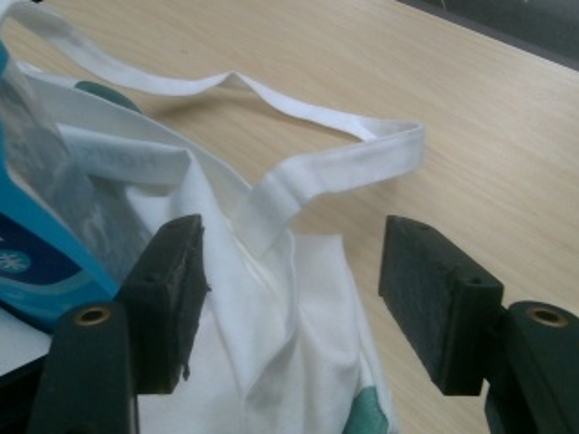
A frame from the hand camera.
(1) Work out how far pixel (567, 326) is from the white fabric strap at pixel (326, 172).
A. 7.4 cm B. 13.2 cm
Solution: B
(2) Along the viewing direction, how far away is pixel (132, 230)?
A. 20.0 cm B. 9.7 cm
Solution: A
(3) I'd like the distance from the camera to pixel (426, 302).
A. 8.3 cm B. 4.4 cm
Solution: A
